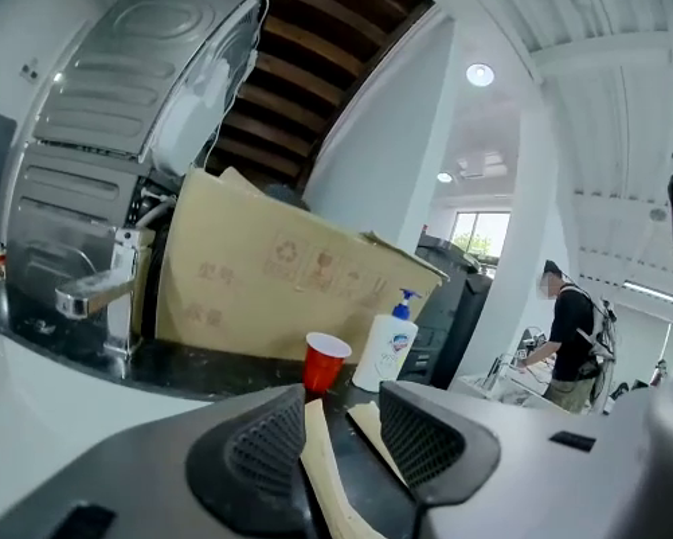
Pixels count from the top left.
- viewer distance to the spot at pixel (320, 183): 1.74 m
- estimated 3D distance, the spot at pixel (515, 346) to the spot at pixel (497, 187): 4.08 m
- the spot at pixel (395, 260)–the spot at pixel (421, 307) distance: 0.16 m
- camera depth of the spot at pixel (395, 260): 0.37 m
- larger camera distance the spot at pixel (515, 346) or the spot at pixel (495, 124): the spot at pixel (495, 124)
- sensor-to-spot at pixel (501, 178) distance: 3.40 m
